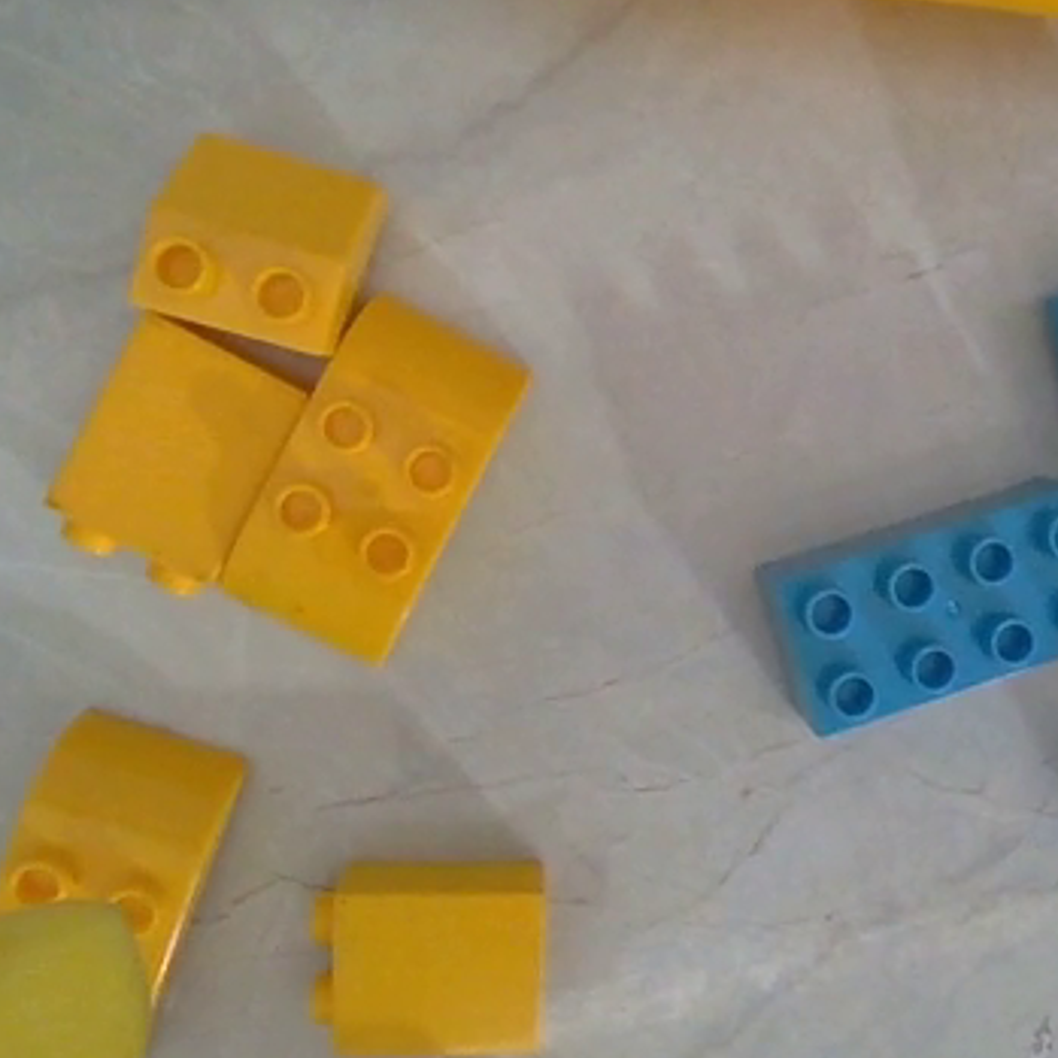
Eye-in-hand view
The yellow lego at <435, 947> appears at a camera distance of 219 millimetres.
